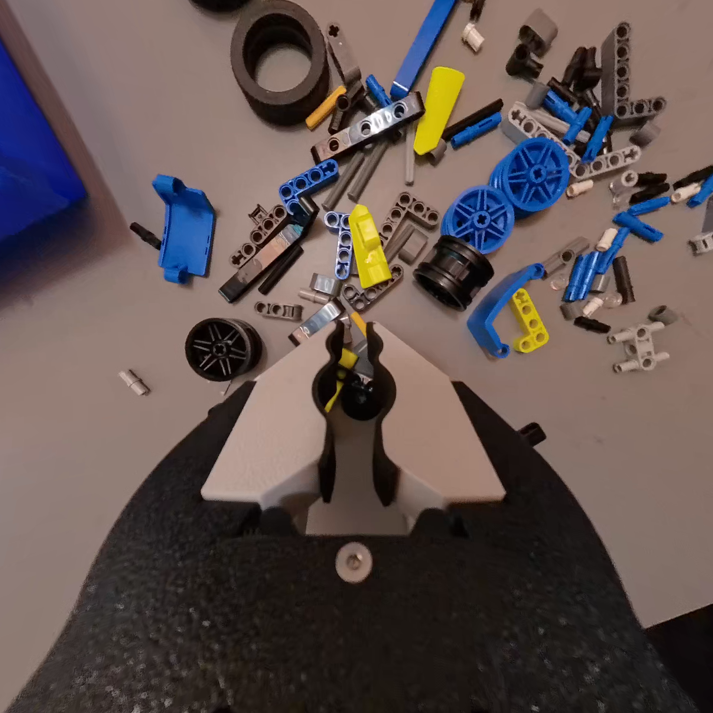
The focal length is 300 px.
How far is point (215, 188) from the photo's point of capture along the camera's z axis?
0.500ft

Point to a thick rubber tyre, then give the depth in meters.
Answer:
(279, 61), 0.144 meters

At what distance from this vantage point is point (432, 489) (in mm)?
65

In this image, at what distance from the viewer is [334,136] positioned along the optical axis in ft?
0.457

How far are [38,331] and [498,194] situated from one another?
0.808ft

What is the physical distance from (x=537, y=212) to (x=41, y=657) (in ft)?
1.290

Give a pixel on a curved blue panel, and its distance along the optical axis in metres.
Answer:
(185, 227), 0.151 metres

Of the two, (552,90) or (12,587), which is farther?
(12,587)

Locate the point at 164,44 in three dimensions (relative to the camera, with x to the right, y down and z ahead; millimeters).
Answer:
(-92, -150, 144)

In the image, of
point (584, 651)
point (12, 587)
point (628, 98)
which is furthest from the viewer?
point (12, 587)

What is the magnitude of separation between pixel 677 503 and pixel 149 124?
349 millimetres

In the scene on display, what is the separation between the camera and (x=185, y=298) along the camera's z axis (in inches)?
6.28

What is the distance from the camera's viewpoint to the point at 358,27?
5.58 inches

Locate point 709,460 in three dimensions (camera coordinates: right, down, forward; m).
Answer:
(0.197, 0.058, 0.167)

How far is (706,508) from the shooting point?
0.170 metres

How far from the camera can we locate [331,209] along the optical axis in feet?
0.496

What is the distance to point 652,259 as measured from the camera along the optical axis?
0.154m

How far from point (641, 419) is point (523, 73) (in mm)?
187
